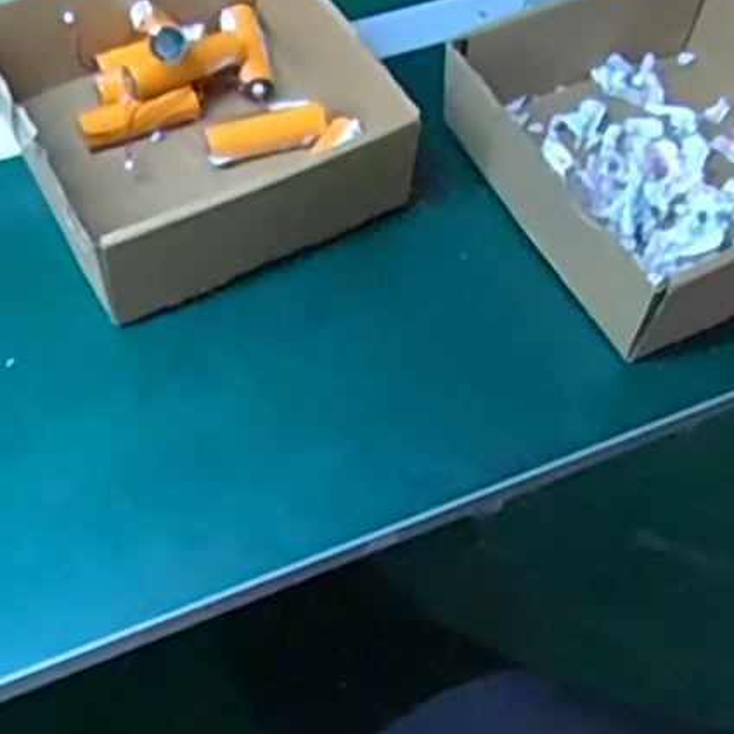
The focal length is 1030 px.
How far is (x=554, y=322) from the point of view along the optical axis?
1.857 feet

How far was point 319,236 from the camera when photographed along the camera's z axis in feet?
1.840

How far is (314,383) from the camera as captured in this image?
0.526m

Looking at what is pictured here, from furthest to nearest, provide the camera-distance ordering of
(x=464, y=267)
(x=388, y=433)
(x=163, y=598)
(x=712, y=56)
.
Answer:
1. (x=712, y=56)
2. (x=464, y=267)
3. (x=388, y=433)
4. (x=163, y=598)

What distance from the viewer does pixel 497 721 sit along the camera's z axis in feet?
2.290

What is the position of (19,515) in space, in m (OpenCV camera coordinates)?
(-0.162, 0.069, 0.480)

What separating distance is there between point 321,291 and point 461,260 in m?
0.084

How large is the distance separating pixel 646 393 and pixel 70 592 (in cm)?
30.0

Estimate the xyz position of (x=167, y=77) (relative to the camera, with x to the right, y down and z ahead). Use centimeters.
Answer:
(-11.8, -17.1, 59.4)

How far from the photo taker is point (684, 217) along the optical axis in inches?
23.00

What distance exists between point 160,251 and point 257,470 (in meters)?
0.117

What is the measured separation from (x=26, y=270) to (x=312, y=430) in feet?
0.599

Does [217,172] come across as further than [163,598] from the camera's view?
Yes

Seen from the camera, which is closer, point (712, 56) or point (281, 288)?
point (281, 288)

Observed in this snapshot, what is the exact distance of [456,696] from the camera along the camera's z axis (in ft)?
2.316

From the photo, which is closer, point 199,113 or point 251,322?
point 251,322

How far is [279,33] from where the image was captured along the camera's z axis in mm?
652

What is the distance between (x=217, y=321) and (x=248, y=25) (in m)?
0.224

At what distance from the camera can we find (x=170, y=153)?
610 mm

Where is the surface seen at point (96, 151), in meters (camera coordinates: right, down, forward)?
(-0.160, -0.127, 0.595)

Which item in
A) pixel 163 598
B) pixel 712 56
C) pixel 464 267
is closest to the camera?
pixel 163 598

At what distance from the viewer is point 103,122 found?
59.4 cm

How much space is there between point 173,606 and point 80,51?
337 millimetres
